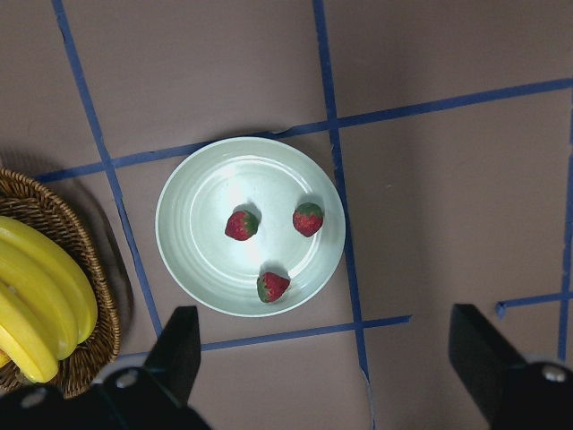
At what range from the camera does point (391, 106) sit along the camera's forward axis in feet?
1.357

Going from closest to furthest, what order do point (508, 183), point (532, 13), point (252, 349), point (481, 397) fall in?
point (481, 397)
point (532, 13)
point (508, 183)
point (252, 349)

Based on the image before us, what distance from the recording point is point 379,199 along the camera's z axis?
446 mm

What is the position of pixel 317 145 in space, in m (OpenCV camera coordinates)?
(0.024, -0.070, 0.428)

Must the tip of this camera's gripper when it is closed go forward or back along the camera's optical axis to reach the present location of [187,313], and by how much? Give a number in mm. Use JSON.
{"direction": "back", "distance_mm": 25}

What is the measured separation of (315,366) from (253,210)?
0.219 meters

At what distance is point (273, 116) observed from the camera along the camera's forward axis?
418mm

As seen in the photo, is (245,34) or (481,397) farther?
(245,34)

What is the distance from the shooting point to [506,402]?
0.091 metres

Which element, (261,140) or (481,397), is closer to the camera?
(481,397)

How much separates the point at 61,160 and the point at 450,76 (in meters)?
0.402

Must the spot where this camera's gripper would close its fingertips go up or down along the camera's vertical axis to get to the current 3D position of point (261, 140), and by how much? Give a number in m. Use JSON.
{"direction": "up", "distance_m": 0.109}

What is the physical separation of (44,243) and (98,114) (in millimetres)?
144

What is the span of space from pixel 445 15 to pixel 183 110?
10.37 inches

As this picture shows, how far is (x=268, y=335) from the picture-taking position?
50.6cm

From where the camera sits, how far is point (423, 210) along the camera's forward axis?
450 millimetres

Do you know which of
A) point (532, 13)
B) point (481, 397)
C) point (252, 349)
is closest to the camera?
point (481, 397)

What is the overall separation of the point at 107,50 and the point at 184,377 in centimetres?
37.1

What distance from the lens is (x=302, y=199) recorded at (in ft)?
1.441

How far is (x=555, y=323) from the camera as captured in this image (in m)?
0.496

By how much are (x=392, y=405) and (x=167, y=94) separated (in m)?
0.460

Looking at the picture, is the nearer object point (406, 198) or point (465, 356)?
point (465, 356)

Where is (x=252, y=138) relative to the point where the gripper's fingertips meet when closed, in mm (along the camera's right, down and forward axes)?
(-52, -111, 244)

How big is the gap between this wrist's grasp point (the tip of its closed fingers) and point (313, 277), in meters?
0.304

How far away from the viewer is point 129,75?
1.333 feet

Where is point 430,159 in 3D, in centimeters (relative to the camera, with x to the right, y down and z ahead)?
(14.0, -5.5, 43.1)

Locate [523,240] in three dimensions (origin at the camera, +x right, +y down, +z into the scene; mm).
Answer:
(253, 30, 460)
